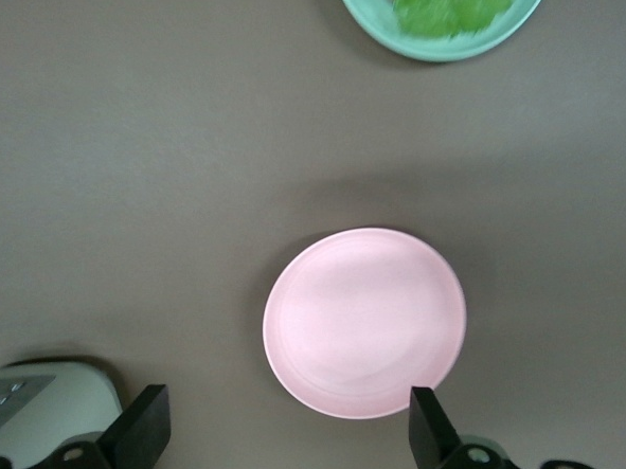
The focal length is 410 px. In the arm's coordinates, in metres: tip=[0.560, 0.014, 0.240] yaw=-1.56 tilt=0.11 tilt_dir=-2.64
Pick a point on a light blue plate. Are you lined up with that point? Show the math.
Light blue plate: pixel (432, 48)
Spot straight below the gripper: (291, 276)
Gap right in the image ~ 0.132 m
Gap up in the image ~ 0.205 m
Image right, in the arm's axes = (cos(yaw), sin(yaw)) = (cos(-1.56), sin(-1.56)) = (0.011, -1.000)
Image up, in the arm's axes = (-sin(yaw), cos(yaw)) = (1.000, 0.011)
Move = gap right * image right + gap up * image up = 0.132 * (0.011, -1.000) + 0.205 * (1.000, 0.011) = (0.206, -0.130) m
Target = tip + move = (0.560, 0.014) + (0.206, -0.130) = (0.766, -0.116) m
Distance to move = sqrt(0.206**2 + (-0.130)**2) = 0.244 m
Lined up (within 0.02 m)? 0.244 >= 0.02, so no
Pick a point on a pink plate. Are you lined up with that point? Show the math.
Pink plate: pixel (367, 316)
Spot straight below the gripper: (291, 276)
Gap right in the image ~ 0.075 m
Gap up in the image ~ -0.048 m
Image right, in the arm's axes = (cos(yaw), sin(yaw)) = (cos(-1.56), sin(-1.56)) = (0.011, -1.000)
Image up, in the arm's axes = (-sin(yaw), cos(yaw)) = (1.000, 0.011)
Move = gap right * image right + gap up * image up = 0.075 * (0.011, -1.000) + (-0.048) * (1.000, 0.011) = (-0.047, -0.076) m
Target = tip + move = (0.560, 0.014) + (-0.047, -0.076) = (0.513, -0.062) m
Distance to move = sqrt((-0.047)**2 + (-0.076)**2) = 0.089 m
Lined up (within 0.02 m)? 0.089 >= 0.02, so no
